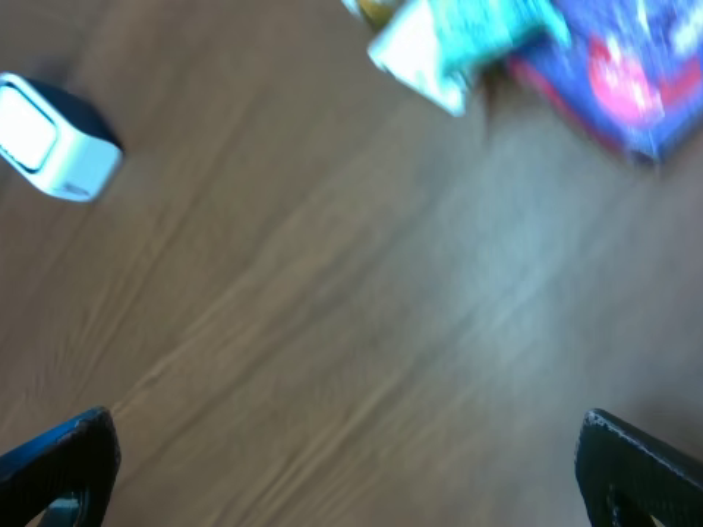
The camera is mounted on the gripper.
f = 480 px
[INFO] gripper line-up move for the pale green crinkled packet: Right: 80 millimetres; up: 81 millimetres
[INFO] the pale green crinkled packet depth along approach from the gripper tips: 237 millimetres
